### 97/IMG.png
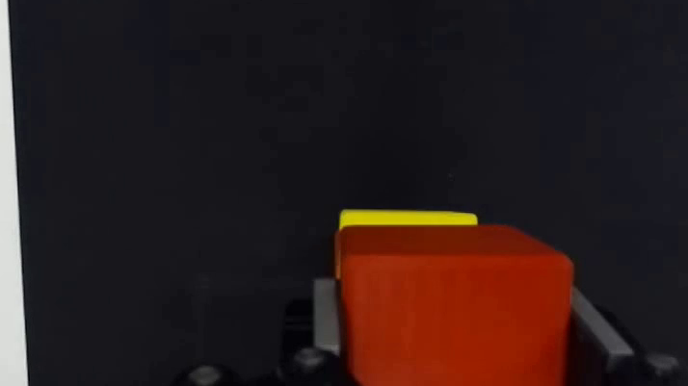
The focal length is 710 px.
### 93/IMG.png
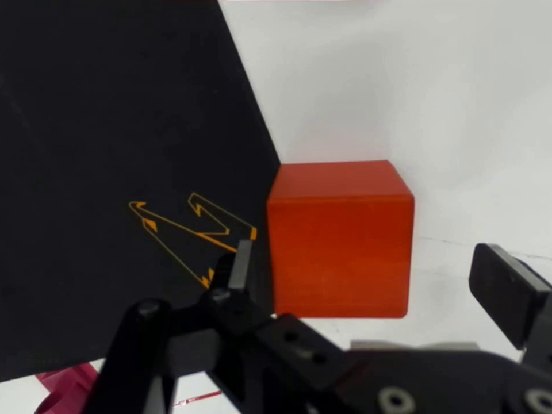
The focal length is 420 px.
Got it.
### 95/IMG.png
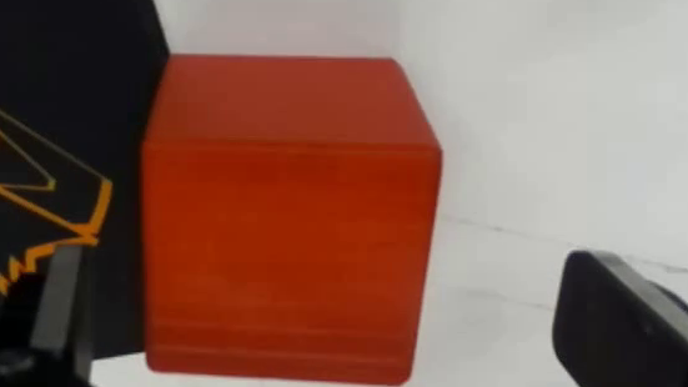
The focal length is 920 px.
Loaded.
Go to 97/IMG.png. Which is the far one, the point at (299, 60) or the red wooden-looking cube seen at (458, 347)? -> The point at (299, 60)
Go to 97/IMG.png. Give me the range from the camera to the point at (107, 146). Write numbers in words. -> Three hundred fifty-seven millimetres
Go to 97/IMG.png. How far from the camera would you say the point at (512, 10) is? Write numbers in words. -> Three hundred forty-nine millimetres
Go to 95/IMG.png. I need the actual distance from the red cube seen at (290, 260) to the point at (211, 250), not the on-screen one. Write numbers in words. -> Fourteen millimetres
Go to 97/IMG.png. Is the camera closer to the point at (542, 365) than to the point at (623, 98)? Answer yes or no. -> Yes
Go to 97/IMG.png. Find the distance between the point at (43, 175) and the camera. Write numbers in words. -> Three hundred fifty-nine millimetres
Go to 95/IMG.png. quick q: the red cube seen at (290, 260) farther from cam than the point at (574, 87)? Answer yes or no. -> No
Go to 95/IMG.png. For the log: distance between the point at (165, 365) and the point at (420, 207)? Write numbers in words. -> Fifty-eight millimetres
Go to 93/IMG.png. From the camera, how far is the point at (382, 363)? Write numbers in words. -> Eighty-three millimetres
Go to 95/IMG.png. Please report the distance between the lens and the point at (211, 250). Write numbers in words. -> One hundred sixty-three millimetres
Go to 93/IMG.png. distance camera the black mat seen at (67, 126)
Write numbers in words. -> Two hundred eight millimetres
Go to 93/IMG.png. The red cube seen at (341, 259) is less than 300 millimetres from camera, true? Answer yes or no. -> Yes
